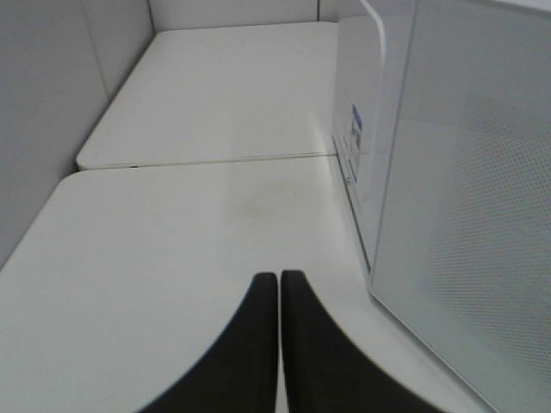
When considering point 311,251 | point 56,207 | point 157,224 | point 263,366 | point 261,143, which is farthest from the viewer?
point 261,143

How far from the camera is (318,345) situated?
0.264 ft

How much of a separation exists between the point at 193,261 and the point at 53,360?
0.461 feet

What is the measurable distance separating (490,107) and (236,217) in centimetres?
31.0

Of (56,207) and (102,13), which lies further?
(102,13)

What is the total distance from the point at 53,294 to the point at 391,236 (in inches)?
12.17

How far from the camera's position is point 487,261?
0.246 metres

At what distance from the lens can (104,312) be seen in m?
0.378

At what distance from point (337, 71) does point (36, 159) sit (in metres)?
0.360

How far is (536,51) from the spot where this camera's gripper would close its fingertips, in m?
0.157

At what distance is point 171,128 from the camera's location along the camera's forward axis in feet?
2.123

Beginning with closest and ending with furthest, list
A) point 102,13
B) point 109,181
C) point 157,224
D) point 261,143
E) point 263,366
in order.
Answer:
point 263,366, point 157,224, point 109,181, point 261,143, point 102,13

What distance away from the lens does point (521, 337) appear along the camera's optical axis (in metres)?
0.245

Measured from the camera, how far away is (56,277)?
0.416 meters

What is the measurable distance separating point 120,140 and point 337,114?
32.0cm

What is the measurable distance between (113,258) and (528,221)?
14.40 inches

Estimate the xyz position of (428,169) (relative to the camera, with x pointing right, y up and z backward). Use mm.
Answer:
(94, 11, -260)

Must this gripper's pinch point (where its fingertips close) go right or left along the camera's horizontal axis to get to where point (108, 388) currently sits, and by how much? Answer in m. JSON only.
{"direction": "left", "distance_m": 0.123}

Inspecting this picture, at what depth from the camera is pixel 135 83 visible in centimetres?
78.1

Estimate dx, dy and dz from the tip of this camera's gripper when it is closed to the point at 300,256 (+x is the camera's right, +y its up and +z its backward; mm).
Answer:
(27, -37, -299)

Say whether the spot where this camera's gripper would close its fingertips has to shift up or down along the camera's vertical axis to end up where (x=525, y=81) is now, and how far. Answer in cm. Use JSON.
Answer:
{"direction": "up", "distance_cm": 7.9}

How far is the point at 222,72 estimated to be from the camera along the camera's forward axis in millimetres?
807

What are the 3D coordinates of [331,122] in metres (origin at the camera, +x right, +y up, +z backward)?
(0.085, 0.097, -0.633)

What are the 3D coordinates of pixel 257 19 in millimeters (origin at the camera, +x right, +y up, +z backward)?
(-37, 394, -998)

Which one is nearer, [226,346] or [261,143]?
[226,346]

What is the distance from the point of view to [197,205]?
495 millimetres

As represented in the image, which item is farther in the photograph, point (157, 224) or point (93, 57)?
point (93, 57)
